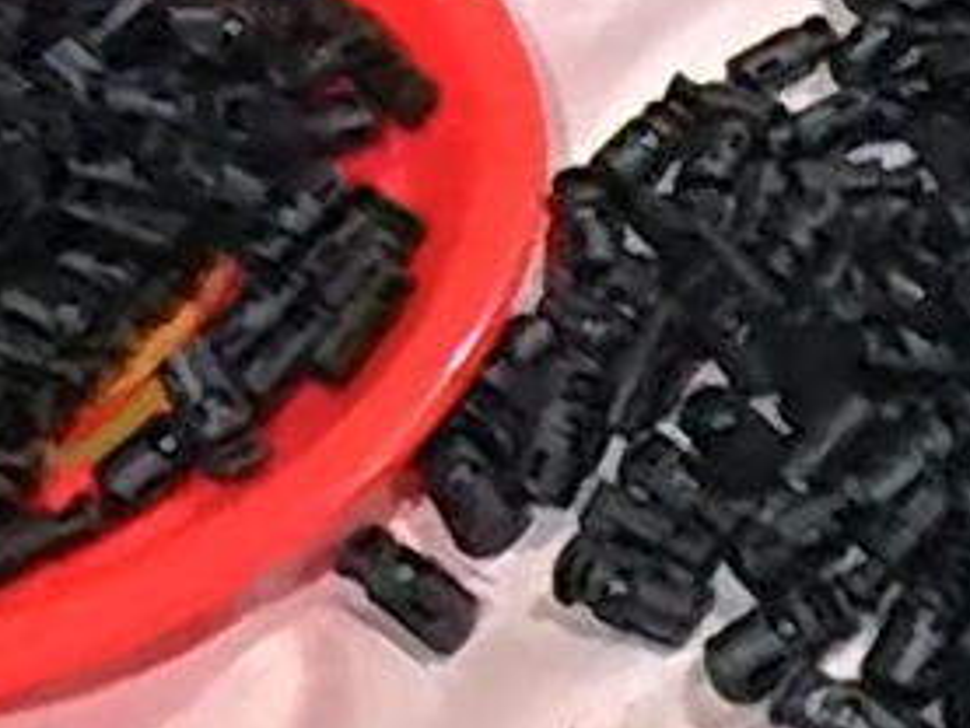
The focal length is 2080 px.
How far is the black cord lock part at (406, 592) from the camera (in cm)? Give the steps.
Edge pixels: (346, 539), (468, 642)
Physical span ≈ 2.9 cm
Span in pixels = sqrt((468 - 346)^2 + (642 - 539)^2) = 160 px
Depth = focal length * physical span / span in pixels = 2080 * 2.9 / 160 = 37.7 cm
